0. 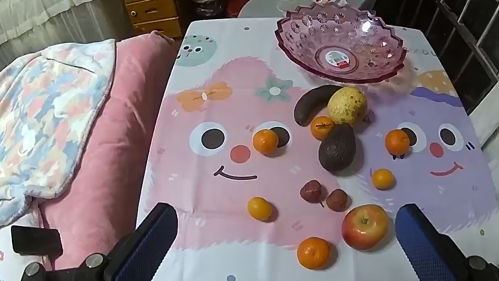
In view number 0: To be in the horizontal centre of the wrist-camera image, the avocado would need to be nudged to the left.
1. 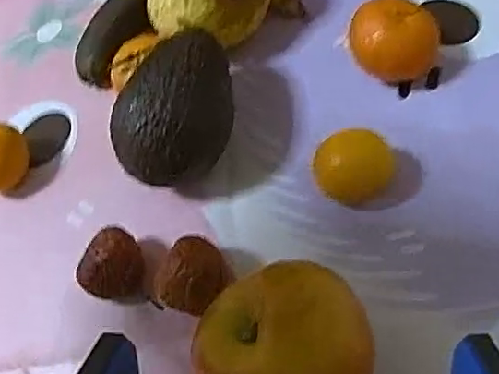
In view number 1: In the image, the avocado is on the left.
